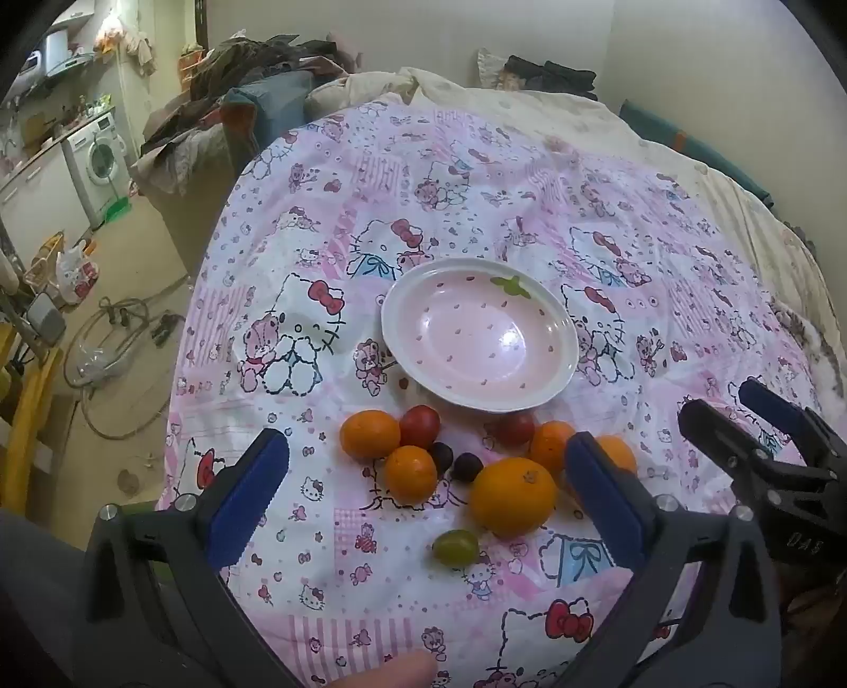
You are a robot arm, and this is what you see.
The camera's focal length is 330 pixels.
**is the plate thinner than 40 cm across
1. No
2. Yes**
2

